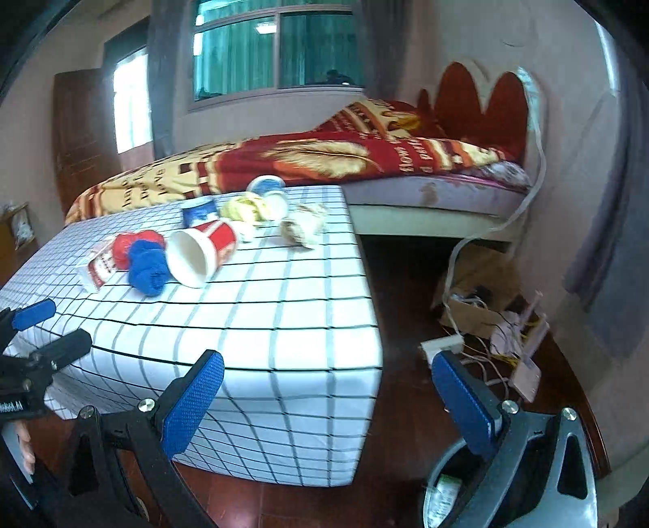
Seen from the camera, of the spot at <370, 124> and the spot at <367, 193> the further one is the spot at <370, 124>.
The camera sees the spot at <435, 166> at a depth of 62.4 cm.
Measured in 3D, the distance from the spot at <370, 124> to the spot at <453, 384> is 150.9 cm.
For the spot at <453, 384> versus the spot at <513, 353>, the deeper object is the spot at <513, 353>.
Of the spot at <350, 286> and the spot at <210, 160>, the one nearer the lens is the spot at <350, 286>.
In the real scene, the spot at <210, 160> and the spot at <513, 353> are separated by 112.7 cm, point to point.
